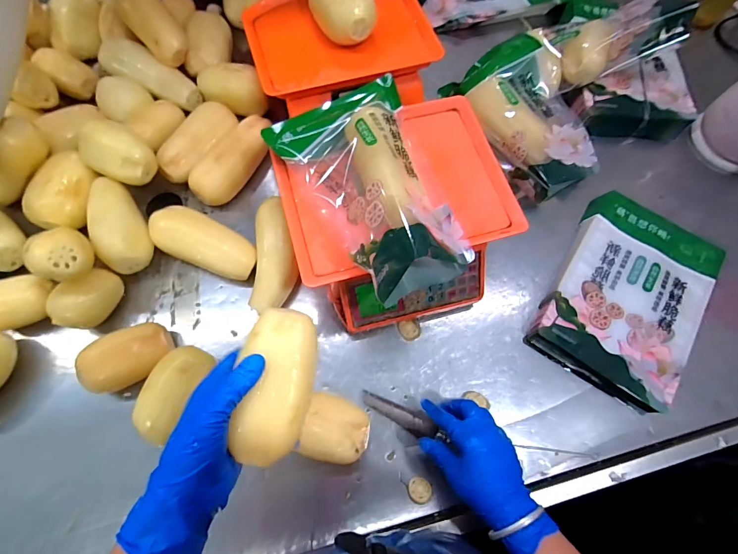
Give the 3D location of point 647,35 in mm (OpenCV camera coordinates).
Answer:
(433, -376, 578)

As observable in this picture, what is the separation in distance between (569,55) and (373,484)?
29.43 inches

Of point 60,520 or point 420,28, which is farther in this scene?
point 420,28

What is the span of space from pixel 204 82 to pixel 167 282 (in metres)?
0.343

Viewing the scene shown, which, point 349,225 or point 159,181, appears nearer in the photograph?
point 349,225

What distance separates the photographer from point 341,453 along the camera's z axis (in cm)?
44.8

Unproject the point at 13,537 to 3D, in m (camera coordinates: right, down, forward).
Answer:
(-0.439, 0.321, 0.458)

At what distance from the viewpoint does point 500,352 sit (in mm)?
551

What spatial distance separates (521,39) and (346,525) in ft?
2.551

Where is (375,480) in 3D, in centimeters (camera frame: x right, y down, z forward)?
(0.8, 26.6, 48.4)

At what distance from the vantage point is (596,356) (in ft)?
1.714

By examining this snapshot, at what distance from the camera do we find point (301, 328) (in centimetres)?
32.2

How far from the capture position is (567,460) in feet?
1.628

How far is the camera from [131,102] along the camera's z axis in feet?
2.022

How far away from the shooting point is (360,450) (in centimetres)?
46.0

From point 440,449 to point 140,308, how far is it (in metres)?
0.469

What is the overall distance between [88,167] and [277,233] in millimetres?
314

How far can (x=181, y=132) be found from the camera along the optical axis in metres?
0.590

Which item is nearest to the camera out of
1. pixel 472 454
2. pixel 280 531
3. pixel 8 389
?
pixel 472 454

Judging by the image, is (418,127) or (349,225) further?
(418,127)

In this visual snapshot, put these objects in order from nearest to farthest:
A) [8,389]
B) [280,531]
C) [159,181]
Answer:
[280,531]
[8,389]
[159,181]

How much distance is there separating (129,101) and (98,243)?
26.7 cm

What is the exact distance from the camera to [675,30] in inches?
22.28
